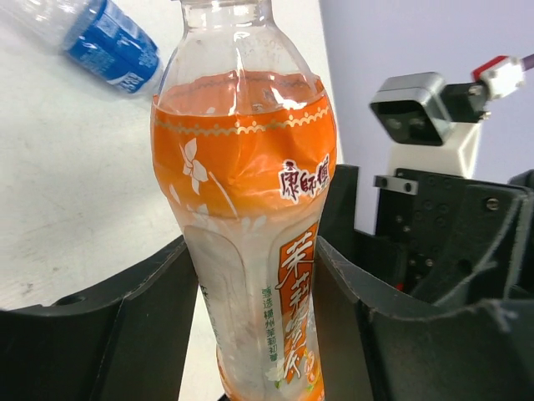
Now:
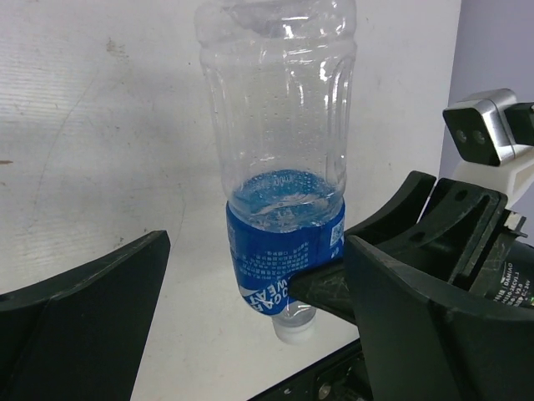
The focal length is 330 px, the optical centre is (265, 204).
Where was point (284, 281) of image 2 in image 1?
moved
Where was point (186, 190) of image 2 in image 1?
[89, 218]
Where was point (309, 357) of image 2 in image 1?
hidden
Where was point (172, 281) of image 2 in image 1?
hidden
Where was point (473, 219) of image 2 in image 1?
moved
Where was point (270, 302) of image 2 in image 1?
moved
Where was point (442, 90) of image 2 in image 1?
[322, 65]
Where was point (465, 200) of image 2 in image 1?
moved
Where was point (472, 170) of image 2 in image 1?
moved
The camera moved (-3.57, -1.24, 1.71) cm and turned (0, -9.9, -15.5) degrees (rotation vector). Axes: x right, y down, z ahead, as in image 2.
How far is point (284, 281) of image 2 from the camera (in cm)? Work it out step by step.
In image 1: it moved, so can't triangulate
Depth by eye ~ 18.9 cm
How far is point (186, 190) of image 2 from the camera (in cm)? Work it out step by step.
In image 1: (89, 218)
Lens distortion: small
Without the rotation = (89, 218) rotated by (0, 9.9, 15.5) degrees = (158, 180)
Parallax in x = 158 - 186 = -28 px
Pixels from centre = 158 - 265 = -107 px
Depth = (focal length * move right - pixels from centre * move ahead) / parallax = (330 * (-3.57) - (-107) * 1.71) / (-28) = (-1178.1 - (-182.97)) / (-28) = -995.13 / (-28) = 35.5 cm
